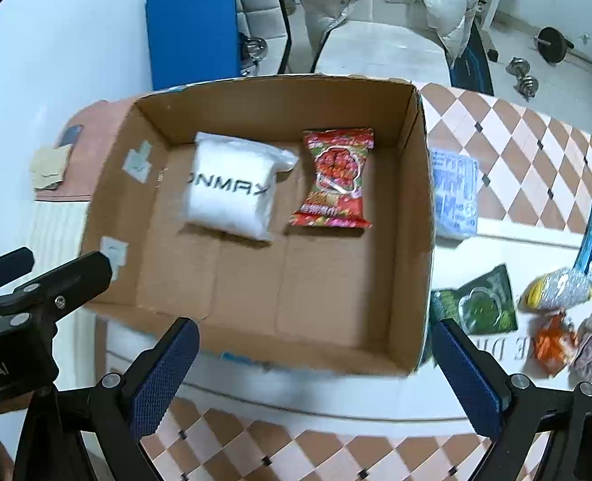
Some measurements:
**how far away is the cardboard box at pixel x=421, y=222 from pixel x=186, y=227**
278 mm

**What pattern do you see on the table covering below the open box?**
It has a pattern of brown and pale diamonds with small dark accents.

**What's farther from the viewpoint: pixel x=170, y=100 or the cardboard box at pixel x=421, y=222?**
Pixel x=170, y=100

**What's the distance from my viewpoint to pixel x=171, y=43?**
663 mm

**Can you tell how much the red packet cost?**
No, its price can't be told from the photo.

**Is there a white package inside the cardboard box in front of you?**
Yes, there is.

